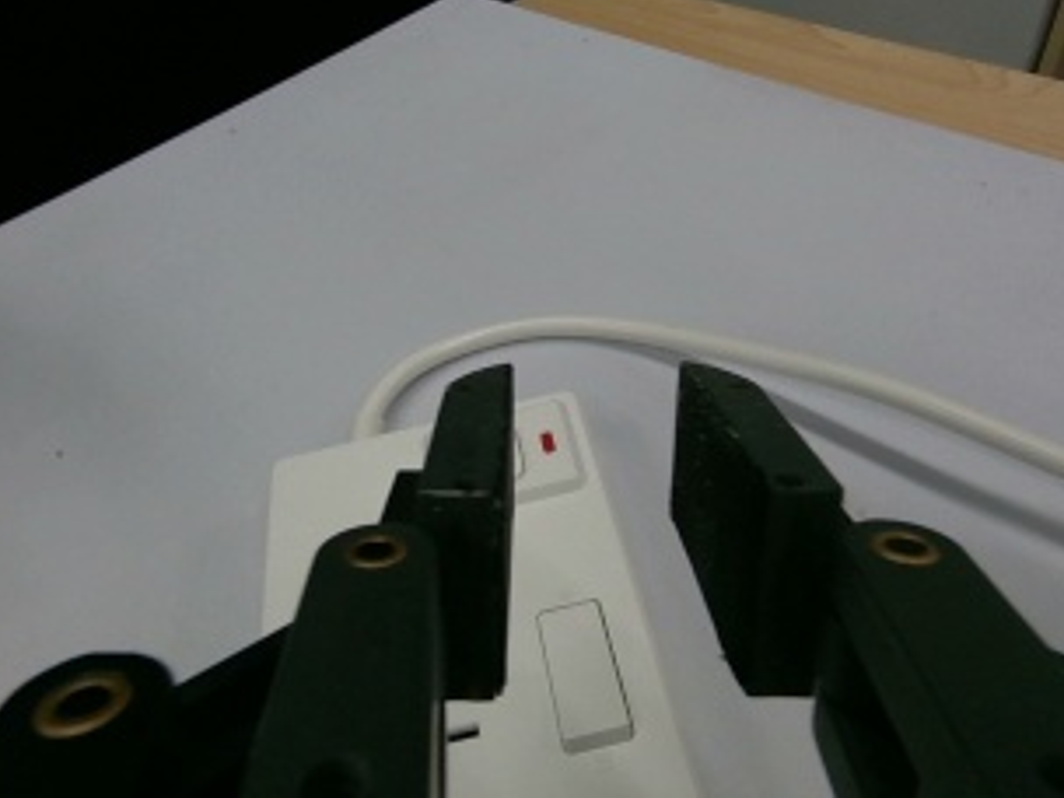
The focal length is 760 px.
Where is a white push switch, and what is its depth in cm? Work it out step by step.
Location: (589, 705)
Edge pixels: (571, 608), (599, 746)
Apparent size = sqrt((599 - 571)^2 + (746 - 608)^2) = 141 px
True size ≈ 2.7 cm
Depth = focal length * true size / apparent size = 760 * 2.7 / 141 = 14.6 cm
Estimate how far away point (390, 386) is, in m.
0.24
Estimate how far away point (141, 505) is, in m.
0.23
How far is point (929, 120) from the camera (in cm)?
33.9
